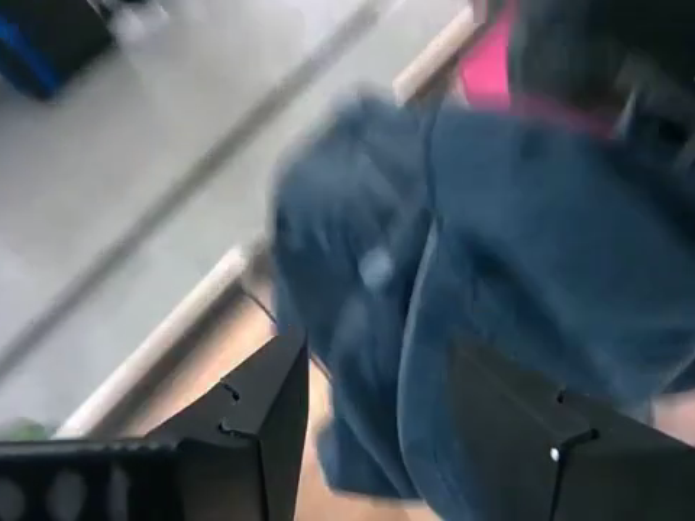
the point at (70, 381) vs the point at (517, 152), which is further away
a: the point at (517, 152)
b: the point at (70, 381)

b: the point at (70, 381)

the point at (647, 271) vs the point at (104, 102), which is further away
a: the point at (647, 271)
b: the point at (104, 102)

b: the point at (104, 102)

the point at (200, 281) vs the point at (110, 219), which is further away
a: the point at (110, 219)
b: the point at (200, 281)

a: the point at (110, 219)

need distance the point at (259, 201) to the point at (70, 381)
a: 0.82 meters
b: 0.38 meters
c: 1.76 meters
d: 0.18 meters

a: 0.82 meters

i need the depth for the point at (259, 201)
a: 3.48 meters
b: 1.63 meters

b: 1.63 meters

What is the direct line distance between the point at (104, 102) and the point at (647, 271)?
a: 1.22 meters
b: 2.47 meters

b: 2.47 meters

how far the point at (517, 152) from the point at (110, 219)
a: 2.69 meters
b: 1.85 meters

b: 1.85 meters

